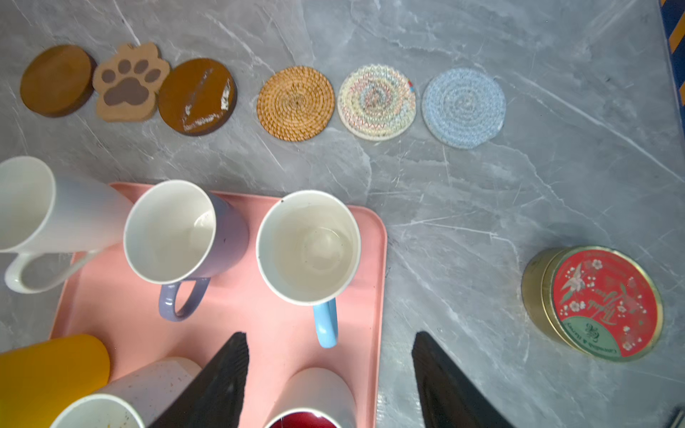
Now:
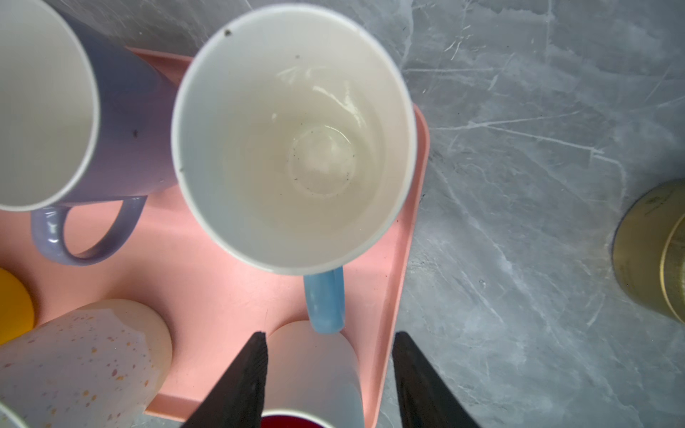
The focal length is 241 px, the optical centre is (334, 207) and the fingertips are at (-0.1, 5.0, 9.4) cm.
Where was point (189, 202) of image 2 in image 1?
[262, 273]
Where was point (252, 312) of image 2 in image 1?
[274, 364]
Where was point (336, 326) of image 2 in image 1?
[334, 341]
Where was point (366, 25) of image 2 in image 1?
[345, 171]
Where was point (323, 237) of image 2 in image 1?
[324, 290]
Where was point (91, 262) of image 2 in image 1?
[181, 319]
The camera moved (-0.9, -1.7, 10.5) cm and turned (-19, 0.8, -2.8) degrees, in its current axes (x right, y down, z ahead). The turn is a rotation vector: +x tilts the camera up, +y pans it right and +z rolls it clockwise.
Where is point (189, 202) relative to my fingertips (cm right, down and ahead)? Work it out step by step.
Match in image 1: (262, 273)
Lens distortion: small
With the camera's turn undone = (262, 273) rotated by (19, -0.8, 2.8) degrees = (259, 188)
Parallax in x = 259 - 189 = 70 px
Pixels from centre = 259 - 334 = -75 px
Depth = (focal length · move right - pixels from centre · move ahead) / parallax = (241 · (-0.9) - (-75) · 10.5) / 70 = (-216.9 - (-787.5)) / 70 = 570.6 / 70 = 8.2 cm
Right of the camera = (x - centre x) · depth / focal length = (189 - 334) · 8.2 / 241 = -4.9 cm
Down from the camera = (y - centre y) · depth / focal length = (202 - 207) · 8.2 / 241 = -0.2 cm
From the fingertips = (right, down, depth) - fingertips = (-4.9, -0.2, 8.2) - (-0.1, 5.0, 9.4) = (-4.8, -5.2, -1.2) cm
Is that point where the fingertips would close? no
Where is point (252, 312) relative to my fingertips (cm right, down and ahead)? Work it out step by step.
Match in image 1: (274, 364)
Lens distortion: small, but non-square pixels can throw off triangulation
Estimated depth ≈ 20.0 cm
Right of the camera ≈ -6.8 cm
Down from the camera ≈ 8.2 cm
From the fingertips = (right, down, depth) - fingertips = (-6.8, 8.2, 20.0) - (-0.1, 5.0, 9.4) = (-6.7, 3.2, 10.6) cm
Is that point where the fingertips would close? no
